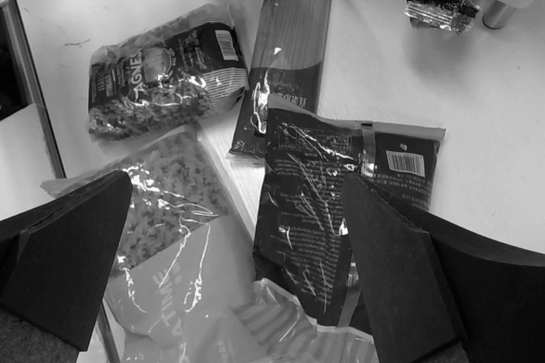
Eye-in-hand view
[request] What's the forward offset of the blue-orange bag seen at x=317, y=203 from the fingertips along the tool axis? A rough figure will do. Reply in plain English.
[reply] For the fingertips to be even with the blue-orange bag seen at x=317, y=203, the arm must advance 4 in.
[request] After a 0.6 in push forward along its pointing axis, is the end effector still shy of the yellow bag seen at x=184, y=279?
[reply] yes
